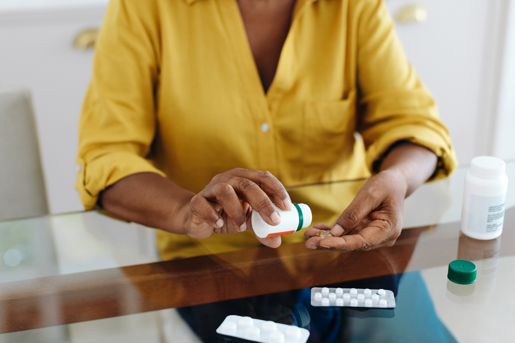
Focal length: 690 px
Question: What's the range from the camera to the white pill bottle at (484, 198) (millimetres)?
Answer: 815

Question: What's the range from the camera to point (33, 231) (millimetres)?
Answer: 927

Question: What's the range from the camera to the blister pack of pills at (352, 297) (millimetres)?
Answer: 741

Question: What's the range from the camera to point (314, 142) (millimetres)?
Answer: 1038

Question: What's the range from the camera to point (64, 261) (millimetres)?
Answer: 845

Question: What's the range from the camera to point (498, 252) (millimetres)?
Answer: 826

